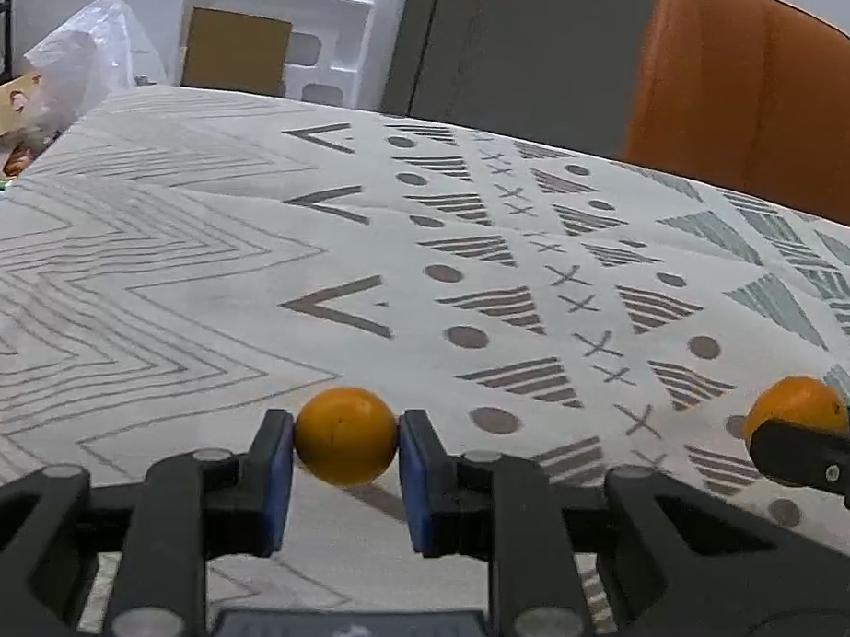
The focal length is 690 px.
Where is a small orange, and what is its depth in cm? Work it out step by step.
Position in the image: (344, 428)
Edge pixels: (345, 387), (345, 486)
Apparent size = 486 - 387 = 99 px
Real size ≈ 2.1 cm
Distance = focal length × real size / apparent size = 690 × 2.1 / 99 = 14.6 cm
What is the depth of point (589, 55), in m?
1.582
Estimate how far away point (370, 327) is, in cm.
26.8
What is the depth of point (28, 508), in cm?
8.4
